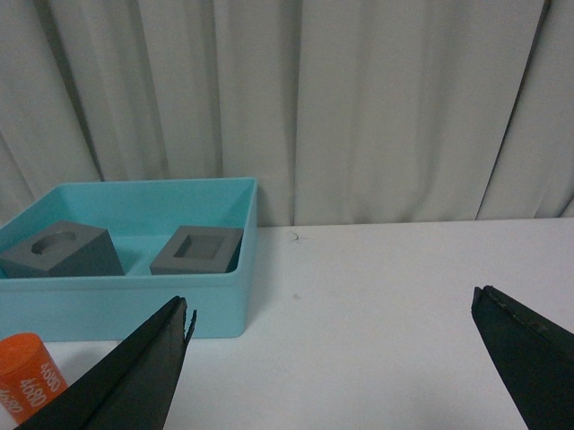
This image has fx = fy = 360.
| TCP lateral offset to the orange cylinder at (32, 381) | 229 mm left |
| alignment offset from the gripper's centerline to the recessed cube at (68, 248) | 280 mm left; 181 mm down |
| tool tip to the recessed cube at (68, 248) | 438 mm |
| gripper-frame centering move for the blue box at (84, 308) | 229 mm left; 206 mm down |
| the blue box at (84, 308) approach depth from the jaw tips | 207 mm |
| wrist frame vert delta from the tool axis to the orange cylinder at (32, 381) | 205 mm down |
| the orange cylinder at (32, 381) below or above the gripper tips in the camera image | below |
